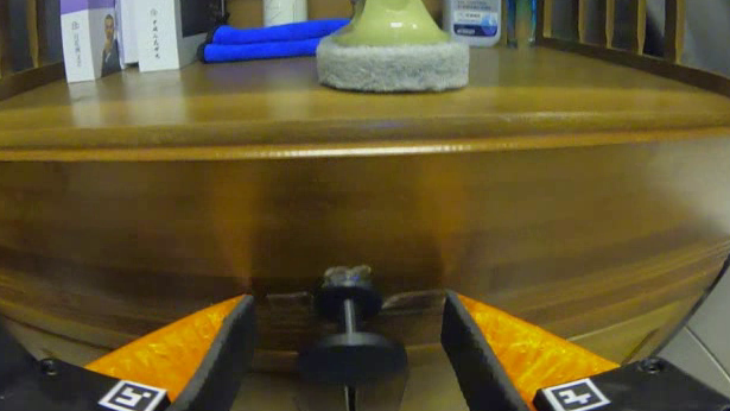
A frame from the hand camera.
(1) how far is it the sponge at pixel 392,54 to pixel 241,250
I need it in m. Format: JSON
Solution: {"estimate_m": 0.106}
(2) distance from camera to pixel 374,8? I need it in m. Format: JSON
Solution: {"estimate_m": 0.158}
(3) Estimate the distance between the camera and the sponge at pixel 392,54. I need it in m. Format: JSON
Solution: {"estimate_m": 0.146}
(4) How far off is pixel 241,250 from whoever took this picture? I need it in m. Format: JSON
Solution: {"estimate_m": 0.135}
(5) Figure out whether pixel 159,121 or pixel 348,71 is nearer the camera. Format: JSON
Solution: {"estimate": "pixel 159,121"}
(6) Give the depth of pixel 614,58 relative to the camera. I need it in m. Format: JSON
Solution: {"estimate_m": 0.290}
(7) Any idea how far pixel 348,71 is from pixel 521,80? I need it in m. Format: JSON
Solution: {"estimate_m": 0.098}
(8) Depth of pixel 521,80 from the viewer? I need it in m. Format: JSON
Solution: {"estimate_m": 0.187}
